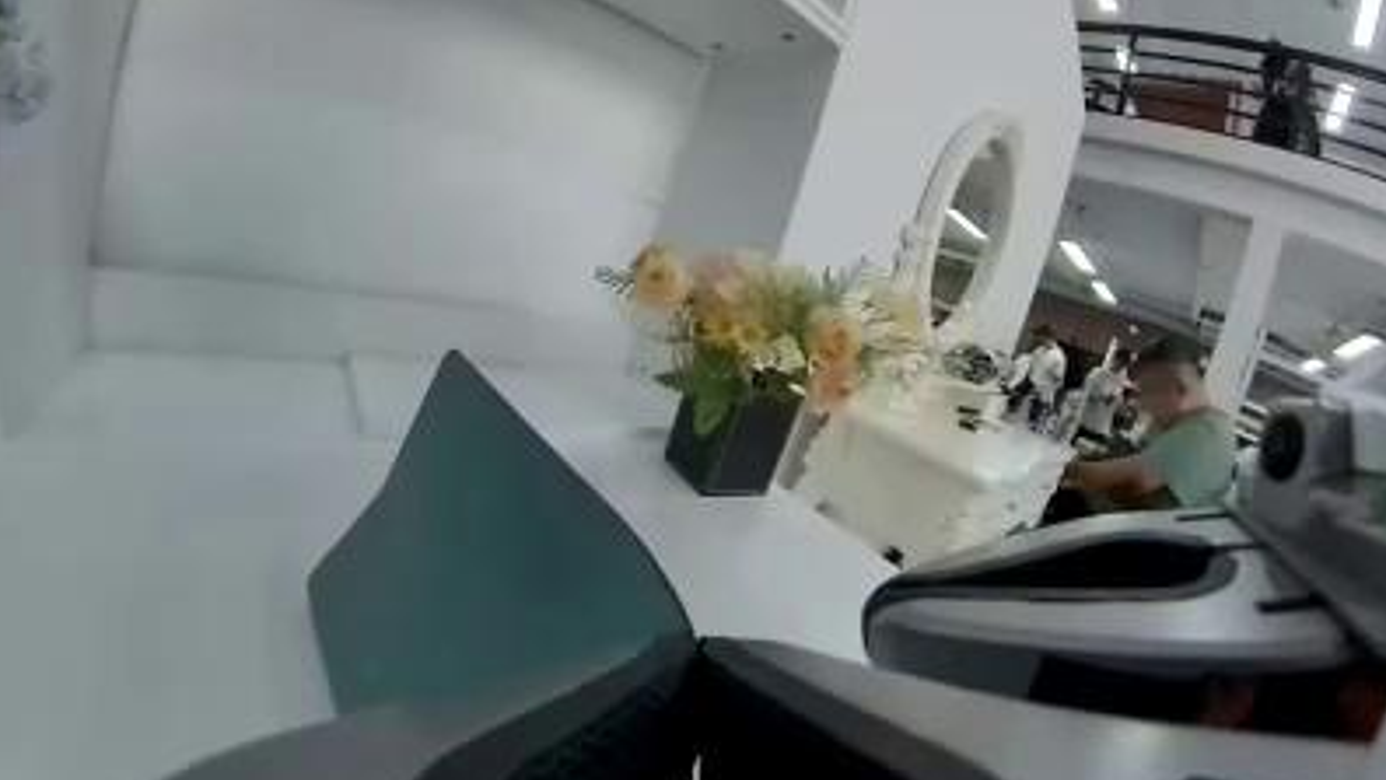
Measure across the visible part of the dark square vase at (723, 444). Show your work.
Actual size ≈ 12.1 cm
Edges: (670, 444), (785, 444)
Apparent size = 785 − 670 = 115 px
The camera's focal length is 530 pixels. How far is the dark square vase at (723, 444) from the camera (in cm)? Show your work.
Depth = focal length × actual size / apparent size = 530 × 12.1 / 115 = 55.8 cm
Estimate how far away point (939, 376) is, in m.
1.52
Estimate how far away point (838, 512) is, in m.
1.17
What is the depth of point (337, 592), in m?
0.21
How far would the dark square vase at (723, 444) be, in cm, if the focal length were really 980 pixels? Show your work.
Depth = focal length × actual size / apparent size = 980 × 12.1 / 115 = 103.1 cm
